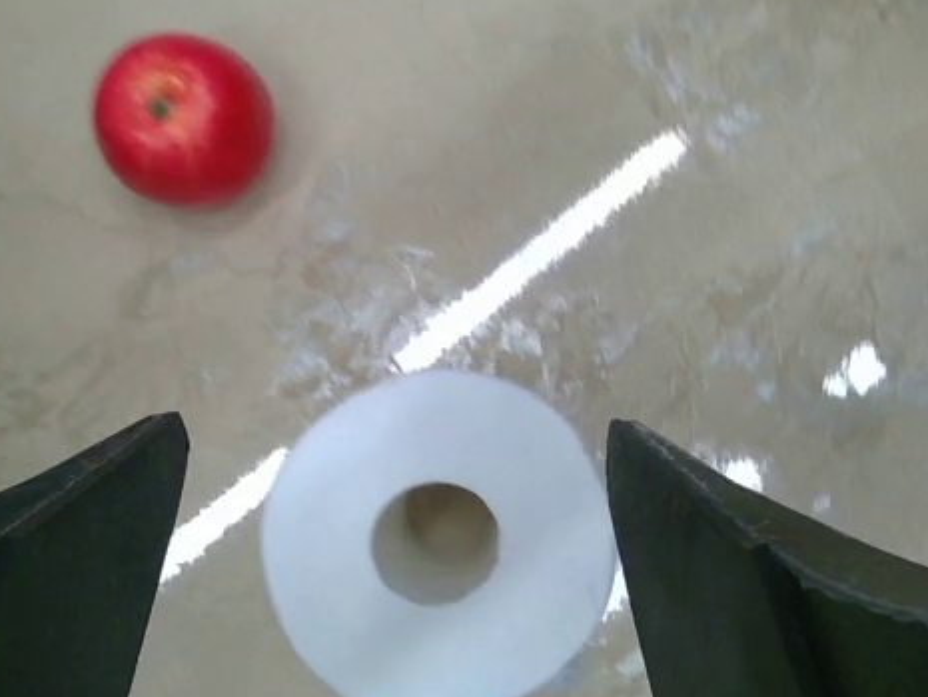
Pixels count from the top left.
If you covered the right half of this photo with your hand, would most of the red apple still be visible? yes
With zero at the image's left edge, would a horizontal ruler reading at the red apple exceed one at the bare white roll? no
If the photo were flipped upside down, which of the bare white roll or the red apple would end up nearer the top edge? the bare white roll
